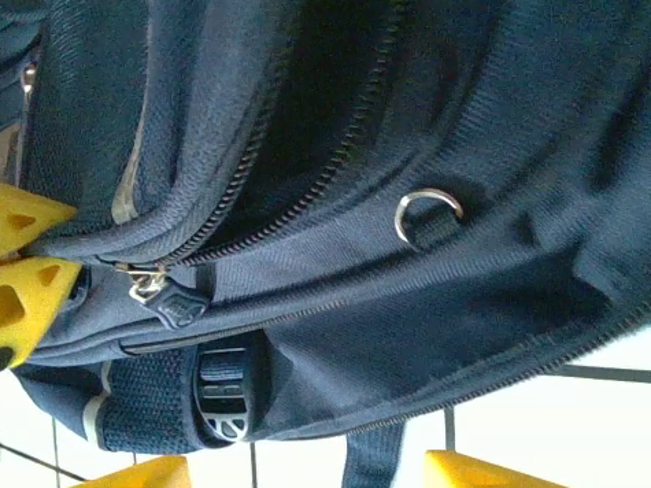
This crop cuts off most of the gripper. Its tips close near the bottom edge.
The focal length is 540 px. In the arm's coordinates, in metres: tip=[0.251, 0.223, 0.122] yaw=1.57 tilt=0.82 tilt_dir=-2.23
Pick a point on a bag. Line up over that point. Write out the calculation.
Bag: pixel (463, 156)
Spot straight below the gripper: (521, 383)
Gap right in the image ~ 0.006 m (measured parallel to the ground, though from here the point appears left of the landing spot)
Gap up in the image ~ 0.064 m
Image right, in the arm's axes = (cos(yaw), sin(yaw)) = (cos(1.57), sin(1.57)) = (0.001, 1.000)
Image up, in the arm's axes = (-sin(yaw), cos(yaw)) = (-1.000, 0.001)
Move = gap right * image right + gap up * image up = 0.006 * (0.001, 1.000) + 0.064 * (-1.000, 0.001) = (-0.064, 0.006) m
New position = tip + move = (0.251, 0.223) + (-0.064, 0.006) = (0.187, 0.229) m
Length of the move = sqrt((-0.064)**2 + 0.006**2) = 0.064 m
Lined up before the move (within 0.02 m)? 0.064 >= 0.02, so no
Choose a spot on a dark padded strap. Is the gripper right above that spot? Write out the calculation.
Dark padded strap: pixel (372, 451)
Spot straight below the gripper: (521, 383)
Gap right in the image ~ -0.056 m
Gap up in the image ~ -0.032 m
Image right, in the arm's axes = (cos(yaw), sin(yaw)) = (cos(1.57), sin(1.57)) = (0.001, 1.000)
Image up, in the arm's axes = (-sin(yaw), cos(yaw)) = (-1.000, 0.001)
Move = gap right * image right + gap up * image up = -0.056 * (0.001, 1.000) + (-0.032) * (-1.000, 0.001) = (0.032, -0.056) m
New position = tip + move = (0.251, 0.223) + (0.032, -0.056) = (0.283, 0.167) m
Length of the move = sqrt(0.032**2 + (-0.056)**2) = 0.064 m
Lined up (within 0.02 m)? 0.064 >= 0.02, so no
